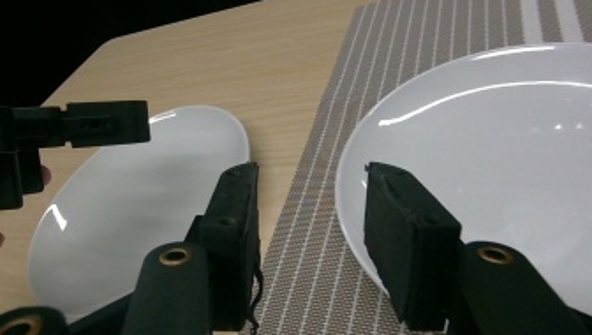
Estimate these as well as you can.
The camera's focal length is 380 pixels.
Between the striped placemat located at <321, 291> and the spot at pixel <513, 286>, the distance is 6.4 inches.
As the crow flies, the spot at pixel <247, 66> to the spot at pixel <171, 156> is 5.6 inches.
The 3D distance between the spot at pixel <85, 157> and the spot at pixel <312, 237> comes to 12.1 inches.
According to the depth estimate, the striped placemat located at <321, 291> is 8.4 inches from the camera.
